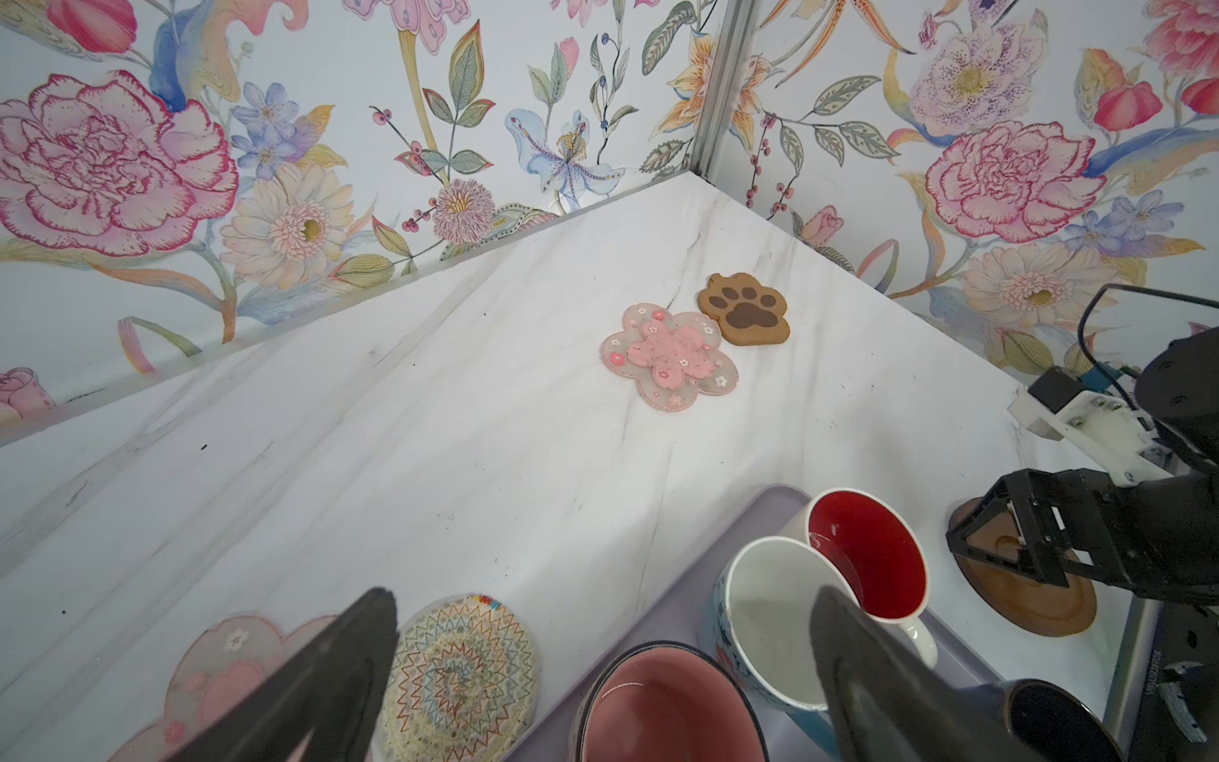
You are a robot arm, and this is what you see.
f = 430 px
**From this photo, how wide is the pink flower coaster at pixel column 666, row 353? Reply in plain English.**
Best guess: 14.5 cm.

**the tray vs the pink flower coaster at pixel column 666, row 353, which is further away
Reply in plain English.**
The pink flower coaster is further away.

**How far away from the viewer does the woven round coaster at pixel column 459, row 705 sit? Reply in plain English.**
That's 28.5 cm.

